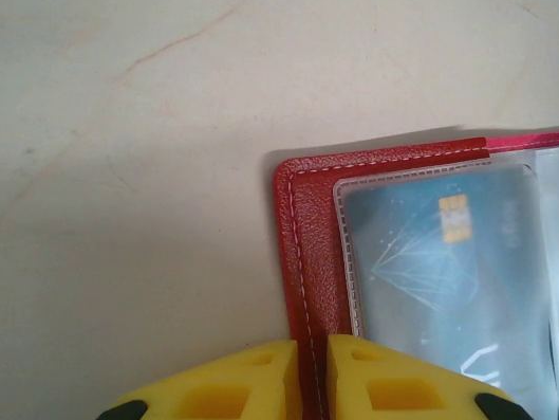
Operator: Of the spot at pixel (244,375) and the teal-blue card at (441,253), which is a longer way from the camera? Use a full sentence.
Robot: Out of the spot at pixel (244,375) and the teal-blue card at (441,253), the one further from the camera is the teal-blue card at (441,253).
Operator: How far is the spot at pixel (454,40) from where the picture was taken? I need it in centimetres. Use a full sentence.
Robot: From where the picture was taken, the spot at pixel (454,40) is about 10.8 centimetres away.
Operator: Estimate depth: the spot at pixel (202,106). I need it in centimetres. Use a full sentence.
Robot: From where the picture was taken, the spot at pixel (202,106) is about 8.5 centimetres away.
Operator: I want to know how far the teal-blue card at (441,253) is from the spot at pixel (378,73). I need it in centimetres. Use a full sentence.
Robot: A straight line from the teal-blue card at (441,253) to the spot at pixel (378,73) would be 4.6 centimetres long.
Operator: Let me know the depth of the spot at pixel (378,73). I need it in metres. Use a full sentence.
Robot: In camera coordinates, the spot at pixel (378,73) has a depth of 0.100 metres.
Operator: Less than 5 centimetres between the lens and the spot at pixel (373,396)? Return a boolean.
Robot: False
